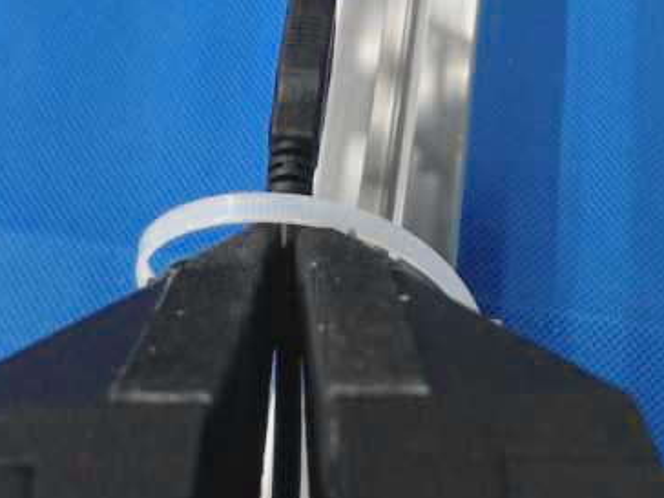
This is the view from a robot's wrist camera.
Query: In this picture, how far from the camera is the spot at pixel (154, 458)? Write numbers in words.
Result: Eight centimetres.
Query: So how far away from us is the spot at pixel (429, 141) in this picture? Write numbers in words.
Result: Twenty-three centimetres.
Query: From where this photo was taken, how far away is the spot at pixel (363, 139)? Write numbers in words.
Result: Twenty-three centimetres.
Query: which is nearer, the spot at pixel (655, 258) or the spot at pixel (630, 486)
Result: The spot at pixel (630, 486).
